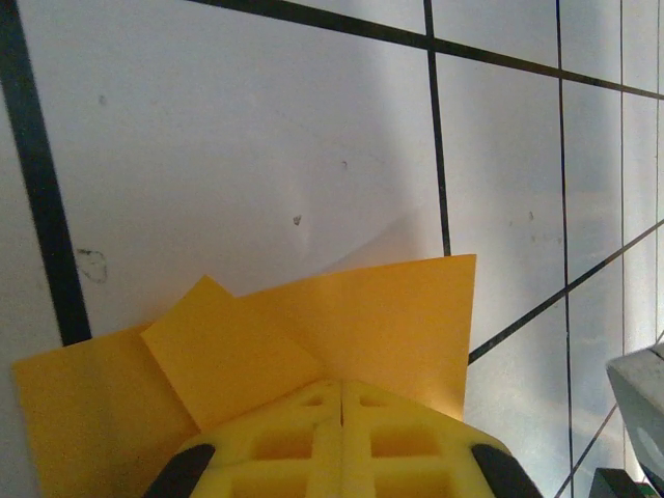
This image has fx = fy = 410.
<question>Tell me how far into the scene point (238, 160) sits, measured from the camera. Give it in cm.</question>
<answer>~7.8 cm.</answer>
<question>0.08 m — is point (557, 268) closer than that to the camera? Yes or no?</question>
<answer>No.</answer>
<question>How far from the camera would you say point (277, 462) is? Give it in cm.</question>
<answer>~6.0 cm.</answer>
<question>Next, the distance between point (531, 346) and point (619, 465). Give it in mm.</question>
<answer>~189 mm.</answer>
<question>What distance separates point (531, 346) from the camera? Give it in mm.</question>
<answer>~173 mm.</answer>
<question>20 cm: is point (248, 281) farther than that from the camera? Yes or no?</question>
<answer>No.</answer>
